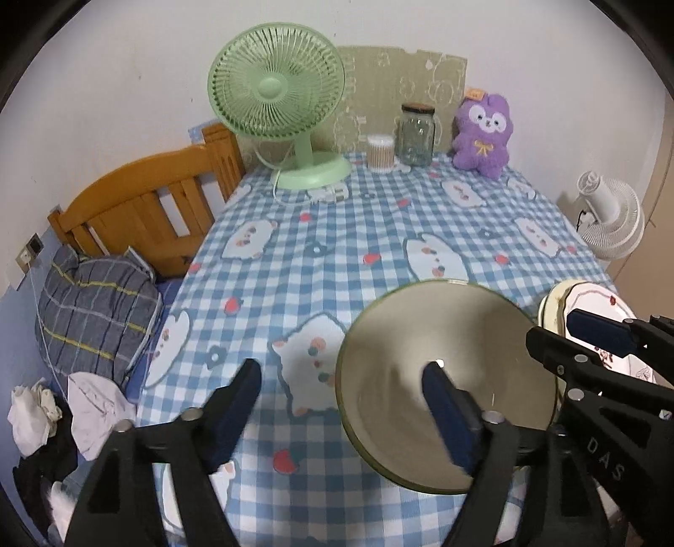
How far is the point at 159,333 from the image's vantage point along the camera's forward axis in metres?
0.629

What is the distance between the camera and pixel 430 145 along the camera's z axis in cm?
46.4

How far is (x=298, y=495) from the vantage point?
0.160 m

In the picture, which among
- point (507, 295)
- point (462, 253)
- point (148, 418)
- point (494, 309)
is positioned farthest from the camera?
point (462, 253)

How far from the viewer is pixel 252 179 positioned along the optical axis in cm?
51.5

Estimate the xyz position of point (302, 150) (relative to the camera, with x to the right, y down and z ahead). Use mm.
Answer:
(-75, -290, 459)

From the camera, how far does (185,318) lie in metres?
0.278

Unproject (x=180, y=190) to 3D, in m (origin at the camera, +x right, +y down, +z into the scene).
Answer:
(-0.447, -0.291, 0.582)

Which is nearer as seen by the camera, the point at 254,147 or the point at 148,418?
the point at 148,418

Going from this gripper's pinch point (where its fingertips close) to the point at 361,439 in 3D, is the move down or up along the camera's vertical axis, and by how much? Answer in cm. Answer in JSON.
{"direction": "down", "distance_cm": 3.2}

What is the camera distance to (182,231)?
0.709m

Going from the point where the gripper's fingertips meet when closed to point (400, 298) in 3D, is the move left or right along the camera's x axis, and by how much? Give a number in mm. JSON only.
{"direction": "right", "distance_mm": 38}

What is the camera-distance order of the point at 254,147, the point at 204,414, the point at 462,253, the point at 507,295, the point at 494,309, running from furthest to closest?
the point at 254,147, the point at 462,253, the point at 507,295, the point at 494,309, the point at 204,414

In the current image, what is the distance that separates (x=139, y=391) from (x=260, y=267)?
578 mm

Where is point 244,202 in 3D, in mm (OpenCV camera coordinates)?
(-182, -174, 447)

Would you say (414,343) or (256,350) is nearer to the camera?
(414,343)

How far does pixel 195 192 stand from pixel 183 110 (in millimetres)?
238

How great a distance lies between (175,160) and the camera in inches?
19.84

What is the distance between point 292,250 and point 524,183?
1.860 feet

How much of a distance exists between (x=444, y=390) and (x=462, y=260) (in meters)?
0.267

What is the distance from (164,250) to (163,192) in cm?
22.8

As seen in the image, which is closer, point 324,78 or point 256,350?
point 256,350

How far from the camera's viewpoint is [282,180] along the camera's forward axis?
1.536ft

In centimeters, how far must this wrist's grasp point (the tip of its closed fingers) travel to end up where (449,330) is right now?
8.4

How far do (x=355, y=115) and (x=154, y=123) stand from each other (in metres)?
0.525

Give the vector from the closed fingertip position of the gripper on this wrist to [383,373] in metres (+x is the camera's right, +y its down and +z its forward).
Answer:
(0.029, 0.016, 0.030)

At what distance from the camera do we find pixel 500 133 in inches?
16.05
